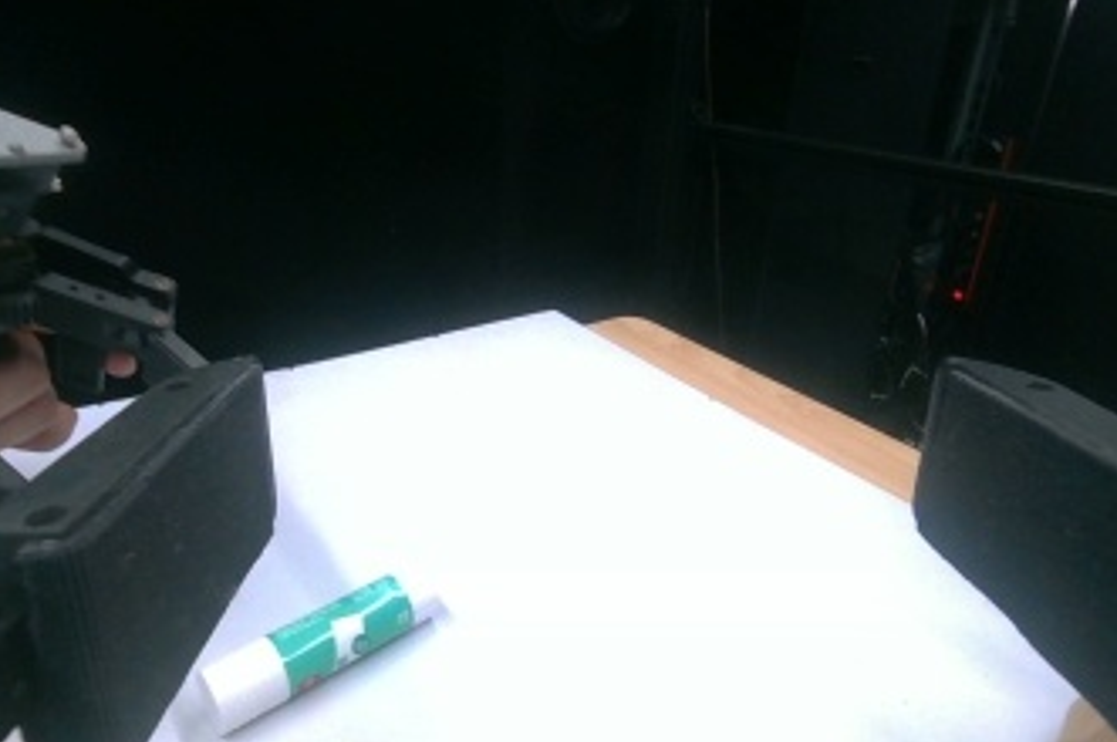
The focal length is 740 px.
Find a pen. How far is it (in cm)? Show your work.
Location: (281, 666)
Endpoints: (212, 704), (411, 590)
Apparent span = √((411 - 212)² + (704 - 590)²) = 229 px
True span ≈ 8.4 cm
Distance = focal length × true span / apparent span = 740 × 8.4 / 229 = 27.1 cm
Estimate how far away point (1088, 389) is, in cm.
157.0
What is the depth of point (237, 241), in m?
1.110
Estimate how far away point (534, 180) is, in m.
1.364
